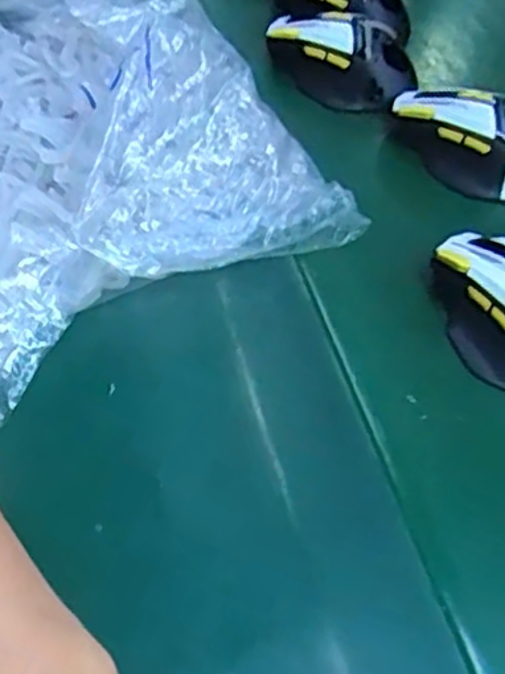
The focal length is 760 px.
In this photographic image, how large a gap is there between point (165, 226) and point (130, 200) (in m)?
0.024

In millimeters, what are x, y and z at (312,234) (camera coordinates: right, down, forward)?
(35, -59, 463)

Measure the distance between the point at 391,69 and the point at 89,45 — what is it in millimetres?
210

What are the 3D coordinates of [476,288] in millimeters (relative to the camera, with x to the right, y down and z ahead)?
(118, -25, 421)

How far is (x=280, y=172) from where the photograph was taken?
460 millimetres

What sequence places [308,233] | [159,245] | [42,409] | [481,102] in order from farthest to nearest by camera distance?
[481,102]
[308,233]
[159,245]
[42,409]

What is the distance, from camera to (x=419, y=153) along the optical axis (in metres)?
0.534

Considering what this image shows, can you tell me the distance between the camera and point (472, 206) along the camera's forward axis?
1.692ft

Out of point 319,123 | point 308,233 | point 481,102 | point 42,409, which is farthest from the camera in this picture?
point 319,123

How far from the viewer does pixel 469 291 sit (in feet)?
1.390

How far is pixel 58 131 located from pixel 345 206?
186 mm

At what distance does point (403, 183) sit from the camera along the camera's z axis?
0.531 m

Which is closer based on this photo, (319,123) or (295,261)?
(295,261)

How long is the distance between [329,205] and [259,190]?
46 mm

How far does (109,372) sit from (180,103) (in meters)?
0.187

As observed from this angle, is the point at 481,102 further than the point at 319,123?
No

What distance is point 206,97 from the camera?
0.501 meters

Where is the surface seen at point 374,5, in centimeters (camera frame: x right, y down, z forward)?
(8.9, -24.4, 60.6)

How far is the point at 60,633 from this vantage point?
0.256 metres

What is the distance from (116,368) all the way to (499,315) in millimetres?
202

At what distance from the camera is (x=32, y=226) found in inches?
16.57

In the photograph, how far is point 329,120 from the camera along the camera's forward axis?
1.864ft

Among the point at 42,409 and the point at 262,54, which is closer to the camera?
the point at 42,409
